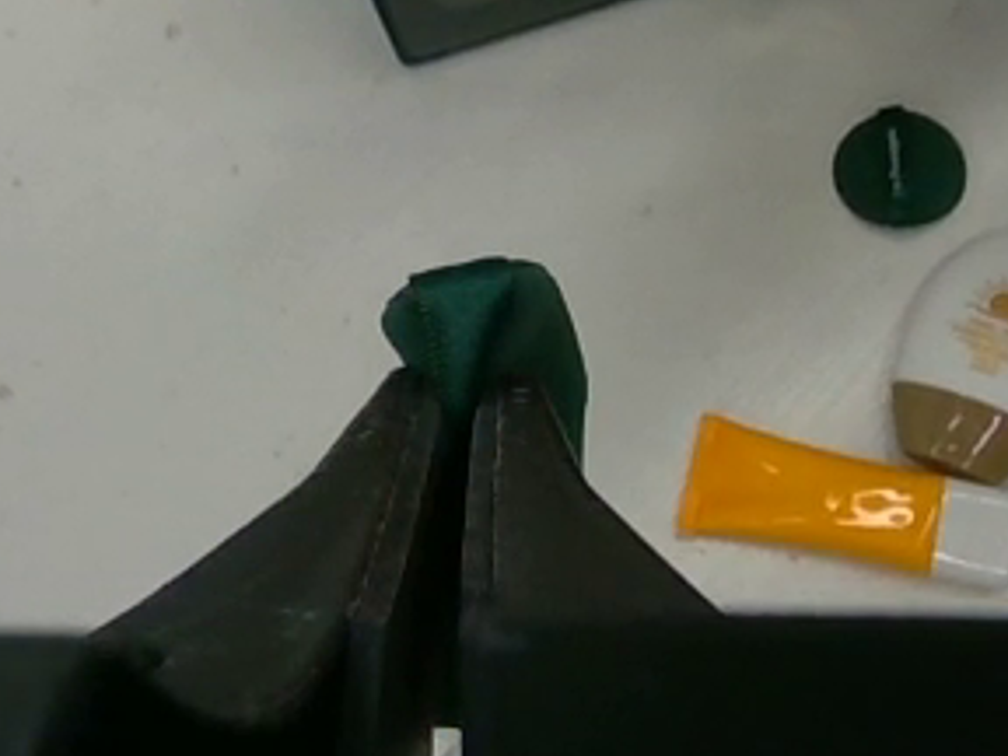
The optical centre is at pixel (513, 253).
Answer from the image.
Assuming the axes x right, y down, z forward, what is the location of the green disc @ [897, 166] in cm relative to the camera?
15.1, -3.4, 53.8
